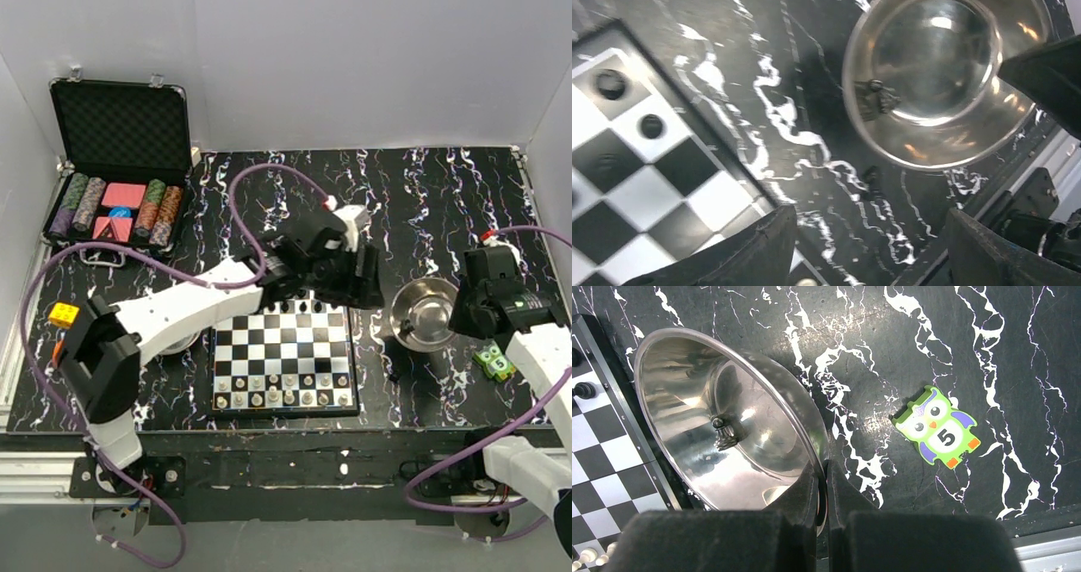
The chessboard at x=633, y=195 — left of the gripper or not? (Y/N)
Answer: Y
